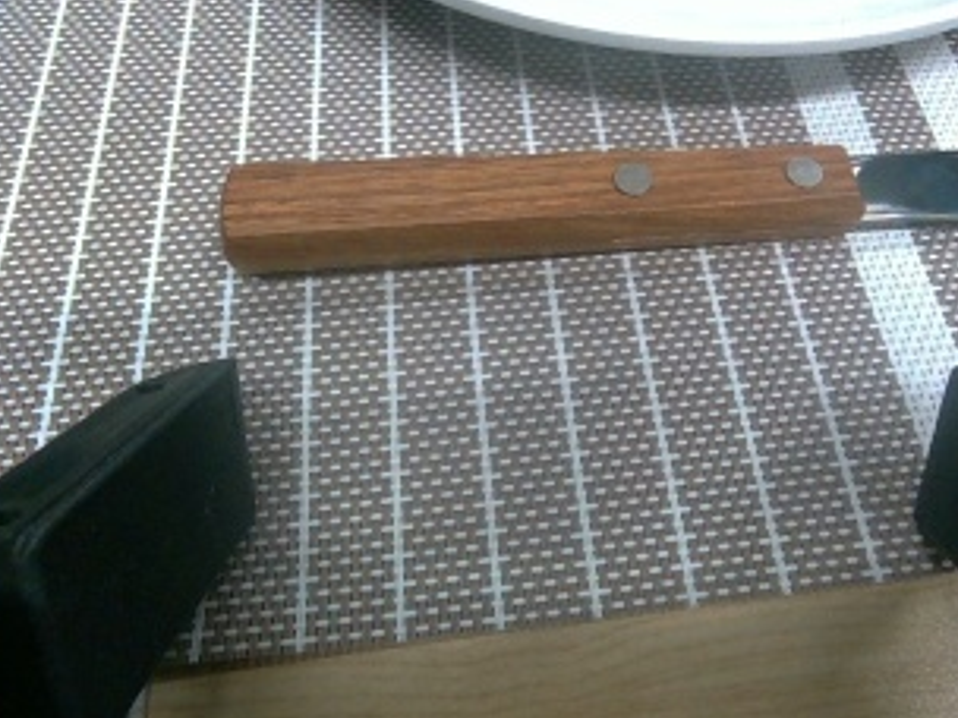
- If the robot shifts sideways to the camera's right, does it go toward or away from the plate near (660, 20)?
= toward
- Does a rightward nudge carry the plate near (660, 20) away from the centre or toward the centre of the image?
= away from the centre
